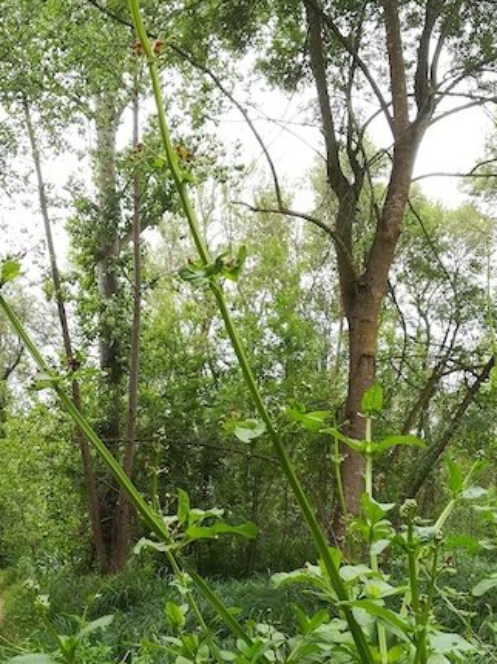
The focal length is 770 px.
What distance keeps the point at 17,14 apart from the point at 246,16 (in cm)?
374

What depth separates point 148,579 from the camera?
29.8 ft

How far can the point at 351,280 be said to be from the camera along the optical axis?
7081mm

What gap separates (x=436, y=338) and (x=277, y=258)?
3.11 m

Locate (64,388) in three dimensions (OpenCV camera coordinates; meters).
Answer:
(-0.28, 0.09, 1.14)

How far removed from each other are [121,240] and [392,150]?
19.1 feet

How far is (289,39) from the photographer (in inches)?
331

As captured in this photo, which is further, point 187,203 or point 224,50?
point 224,50

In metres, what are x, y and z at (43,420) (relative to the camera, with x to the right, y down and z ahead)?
(-3.45, 1.50, 12.68)

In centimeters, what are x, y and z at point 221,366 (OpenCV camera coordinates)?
(-43, 56, 1207)

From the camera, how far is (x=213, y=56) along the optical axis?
29.1 ft

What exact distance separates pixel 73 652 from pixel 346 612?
430mm

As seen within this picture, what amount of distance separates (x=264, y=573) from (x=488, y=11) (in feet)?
22.8

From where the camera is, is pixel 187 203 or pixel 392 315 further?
pixel 392 315

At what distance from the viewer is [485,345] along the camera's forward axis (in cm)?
942

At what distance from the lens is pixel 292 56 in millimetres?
8322

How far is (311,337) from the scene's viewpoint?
11.7 m

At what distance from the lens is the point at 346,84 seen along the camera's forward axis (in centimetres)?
792

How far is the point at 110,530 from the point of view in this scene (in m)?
11.7

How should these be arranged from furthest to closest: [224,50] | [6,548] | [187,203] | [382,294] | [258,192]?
1. [6,548]
2. [258,192]
3. [224,50]
4. [382,294]
5. [187,203]

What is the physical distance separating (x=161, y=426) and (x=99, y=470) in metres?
1.17

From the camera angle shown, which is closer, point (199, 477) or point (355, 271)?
point (355, 271)

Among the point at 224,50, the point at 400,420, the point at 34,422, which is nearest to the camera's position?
the point at 224,50
